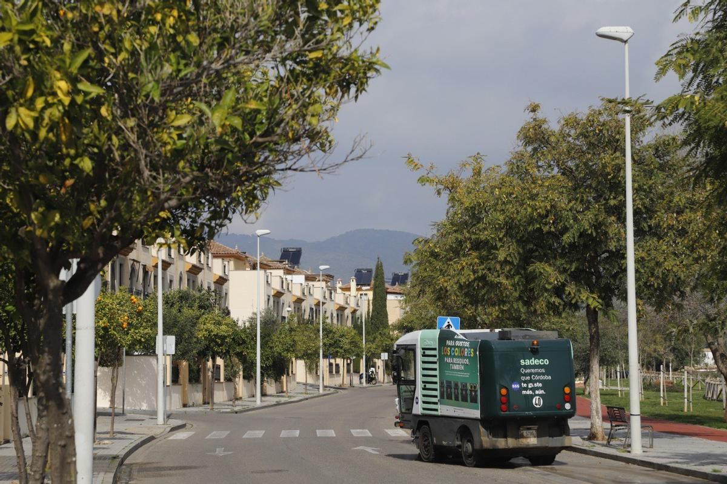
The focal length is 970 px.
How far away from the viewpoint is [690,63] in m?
12.2

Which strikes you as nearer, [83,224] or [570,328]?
[83,224]

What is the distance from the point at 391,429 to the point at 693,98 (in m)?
23.4

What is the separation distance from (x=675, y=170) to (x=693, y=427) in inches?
417

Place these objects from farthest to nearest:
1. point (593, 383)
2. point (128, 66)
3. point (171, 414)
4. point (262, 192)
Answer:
point (171, 414) > point (593, 383) > point (262, 192) > point (128, 66)

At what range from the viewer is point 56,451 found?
743 cm

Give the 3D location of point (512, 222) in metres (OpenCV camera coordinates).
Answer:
(3.98, -0.53, 25.86)

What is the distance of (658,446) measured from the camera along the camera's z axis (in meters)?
23.3

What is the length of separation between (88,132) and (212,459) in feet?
52.8

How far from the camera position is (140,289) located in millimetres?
58344

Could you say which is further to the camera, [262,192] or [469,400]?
[469,400]

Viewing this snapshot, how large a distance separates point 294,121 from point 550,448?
13442 mm

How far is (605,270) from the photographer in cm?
2562

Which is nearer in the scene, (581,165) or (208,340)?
(581,165)

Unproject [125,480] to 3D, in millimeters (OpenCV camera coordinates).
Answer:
(-4428, 4428, 18016)

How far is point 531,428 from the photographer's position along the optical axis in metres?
19.5

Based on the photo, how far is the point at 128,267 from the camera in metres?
56.2

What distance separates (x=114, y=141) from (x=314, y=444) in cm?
1998

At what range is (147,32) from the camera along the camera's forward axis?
7617 millimetres

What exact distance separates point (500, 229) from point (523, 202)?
122 centimetres

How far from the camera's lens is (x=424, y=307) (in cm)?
5862

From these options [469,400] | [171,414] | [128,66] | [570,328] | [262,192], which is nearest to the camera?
[128,66]

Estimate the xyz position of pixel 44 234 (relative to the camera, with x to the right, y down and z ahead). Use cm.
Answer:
(-230, -5, 700)
